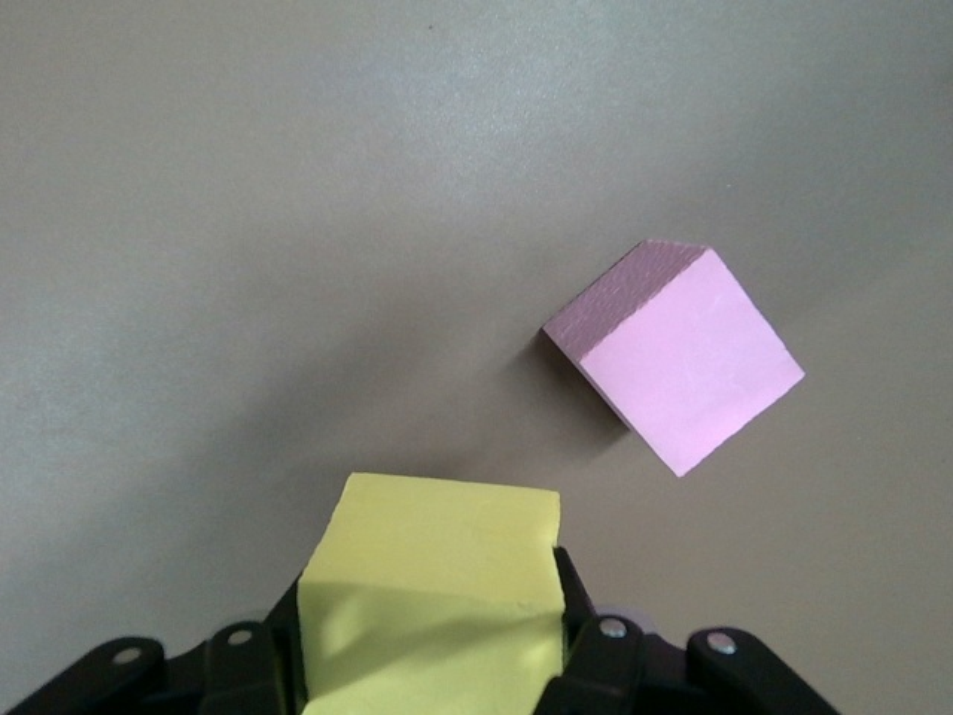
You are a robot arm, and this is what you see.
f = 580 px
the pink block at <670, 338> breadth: 5.9 cm
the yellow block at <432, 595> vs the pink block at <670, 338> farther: the pink block
